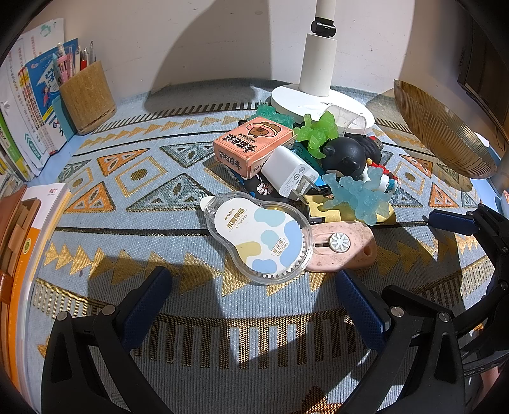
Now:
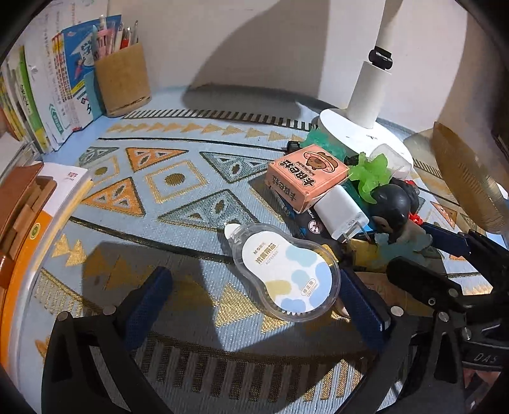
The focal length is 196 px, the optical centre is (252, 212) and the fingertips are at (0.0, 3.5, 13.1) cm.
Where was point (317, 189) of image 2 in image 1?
[258, 152]
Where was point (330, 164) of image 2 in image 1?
[272, 130]
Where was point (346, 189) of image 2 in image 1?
[296, 151]
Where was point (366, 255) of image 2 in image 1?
[322, 207]
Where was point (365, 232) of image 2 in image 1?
[317, 186]
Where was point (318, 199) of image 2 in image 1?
[263, 163]
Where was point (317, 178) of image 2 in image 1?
[258, 144]
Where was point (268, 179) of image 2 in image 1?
[216, 156]
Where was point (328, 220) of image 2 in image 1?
[274, 179]
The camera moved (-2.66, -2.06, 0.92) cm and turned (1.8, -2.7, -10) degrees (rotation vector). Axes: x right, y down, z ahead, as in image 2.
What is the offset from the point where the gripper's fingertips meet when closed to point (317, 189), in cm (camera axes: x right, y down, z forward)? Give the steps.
Match in image 1: (258, 152)
Lens distortion: small
With the camera's turn undone = (258, 152) rotated by (-1.8, 2.7, 10) degrees = (277, 161)
Parallax in x = 277 - 317 = -40 px
Pixels from centre = 277 - 252 = 25 px
Depth = (focal length · move right - pixels from centre · move ahead) / parallax = (196 · (-2.66) - 25 · 0.92) / (-40) = (-521.36 - 23) / (-40) = -544.36 / (-40) = 13.6 cm
Right of the camera ≈ 4.7 cm
Down from the camera ≈ -1.7 cm
From the fingertips = (right, down, depth) - fingertips = (4.7, -1.7, 13.6) - (0.0, 3.5, 13.1) = (4.7, -5.2, 0.5) cm
Is that point where the fingertips would close? no
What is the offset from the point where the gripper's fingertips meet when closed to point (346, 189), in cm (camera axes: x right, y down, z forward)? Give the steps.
Match in image 1: (296, 151)
Lens distortion: too large to triangulate
Depth ≈ 14.5 cm
Right of the camera ≈ 7.7 cm
Down from the camera ≈ -1.8 cm
From the fingertips = (right, down, depth) - fingertips = (7.7, -1.8, 14.5) - (0.0, 3.5, 13.1) = (7.7, -5.3, 1.4) cm
Is that point where the fingertips would close? no
